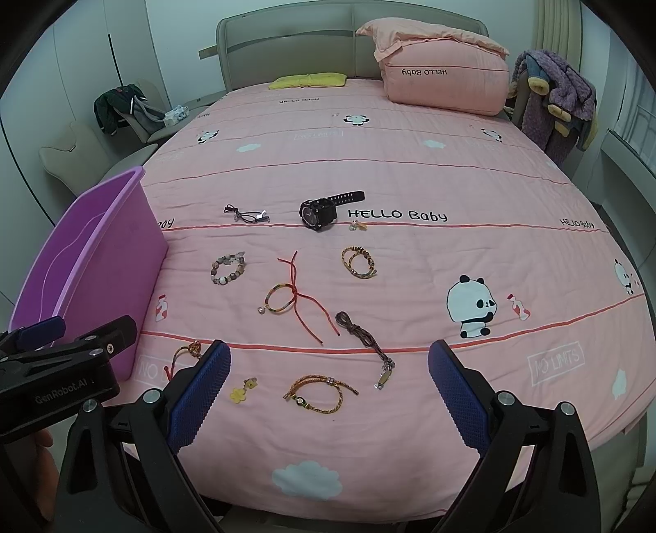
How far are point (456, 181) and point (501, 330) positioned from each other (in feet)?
1.318

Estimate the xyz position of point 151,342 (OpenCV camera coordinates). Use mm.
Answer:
(-290, 101, 326)

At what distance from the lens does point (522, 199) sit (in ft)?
1.637

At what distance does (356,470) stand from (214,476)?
0.178 metres

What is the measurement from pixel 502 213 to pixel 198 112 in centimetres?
169.9

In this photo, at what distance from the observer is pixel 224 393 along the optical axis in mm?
284

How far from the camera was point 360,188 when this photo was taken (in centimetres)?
51.9

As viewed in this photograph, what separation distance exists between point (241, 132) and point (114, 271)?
0.755 metres

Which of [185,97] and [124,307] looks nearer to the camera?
[124,307]

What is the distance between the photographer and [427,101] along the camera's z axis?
2.898ft

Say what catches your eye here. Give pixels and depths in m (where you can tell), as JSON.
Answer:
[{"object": "beaded bracelet", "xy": [228, 269]}, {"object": "brown cord", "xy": [361, 332]}, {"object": "pink bedspread", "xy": [410, 172], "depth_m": 0.559}, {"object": "black watch", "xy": [322, 211], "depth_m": 0.427}, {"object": "braided gold-brown bracelet", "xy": [320, 394]}]

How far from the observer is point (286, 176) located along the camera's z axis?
22.35 inches

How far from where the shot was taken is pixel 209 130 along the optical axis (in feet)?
2.835

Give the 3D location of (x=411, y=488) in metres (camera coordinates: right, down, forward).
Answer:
(0.094, 0.237, 0.203)

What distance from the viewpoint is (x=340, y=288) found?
0.368m

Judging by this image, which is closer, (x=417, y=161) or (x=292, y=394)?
(x=292, y=394)

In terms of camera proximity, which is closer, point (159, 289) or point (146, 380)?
point (146, 380)

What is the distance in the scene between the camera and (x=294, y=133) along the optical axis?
734 millimetres
